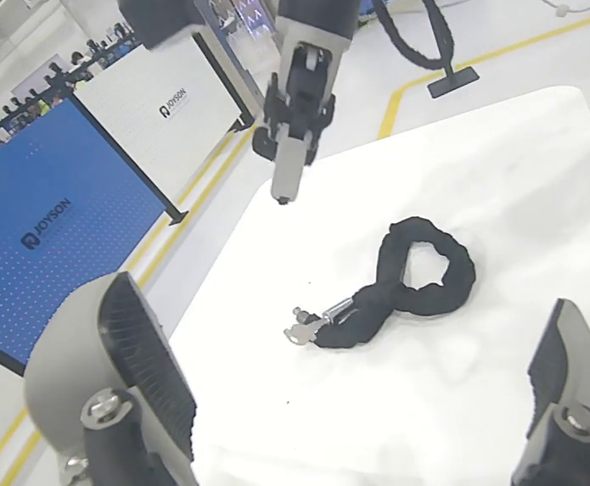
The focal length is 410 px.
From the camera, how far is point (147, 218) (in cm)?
317.3

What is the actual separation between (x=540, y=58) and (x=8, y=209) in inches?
121.04

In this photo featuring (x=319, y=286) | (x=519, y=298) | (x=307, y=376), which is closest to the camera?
(x=519, y=298)

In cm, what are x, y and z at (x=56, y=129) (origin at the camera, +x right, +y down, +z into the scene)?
(-148.5, -70.8, 272.6)

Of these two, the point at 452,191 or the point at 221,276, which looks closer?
the point at 452,191

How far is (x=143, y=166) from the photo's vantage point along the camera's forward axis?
3251 millimetres

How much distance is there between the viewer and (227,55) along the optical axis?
369.5 cm

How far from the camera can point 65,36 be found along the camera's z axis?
5.37 metres

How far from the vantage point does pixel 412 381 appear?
34.8cm

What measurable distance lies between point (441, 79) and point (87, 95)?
2364 mm

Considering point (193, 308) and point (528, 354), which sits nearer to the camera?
point (528, 354)

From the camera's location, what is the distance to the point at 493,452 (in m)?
0.27

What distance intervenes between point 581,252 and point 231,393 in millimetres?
391

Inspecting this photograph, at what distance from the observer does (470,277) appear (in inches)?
15.01

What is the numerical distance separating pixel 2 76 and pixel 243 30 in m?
3.40

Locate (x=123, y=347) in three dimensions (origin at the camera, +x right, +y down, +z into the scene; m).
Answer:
(-0.040, 0.025, 0.098)

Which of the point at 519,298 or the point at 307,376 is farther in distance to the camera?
the point at 307,376

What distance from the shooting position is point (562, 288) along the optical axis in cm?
33.3

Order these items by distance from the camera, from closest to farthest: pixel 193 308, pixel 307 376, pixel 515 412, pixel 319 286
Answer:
pixel 515 412, pixel 307 376, pixel 319 286, pixel 193 308

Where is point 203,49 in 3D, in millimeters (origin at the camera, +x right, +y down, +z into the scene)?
(-777, -1649, 3672)

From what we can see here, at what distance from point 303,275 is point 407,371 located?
0.23m

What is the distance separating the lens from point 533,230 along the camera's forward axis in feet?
1.31

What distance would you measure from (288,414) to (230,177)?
10.169ft
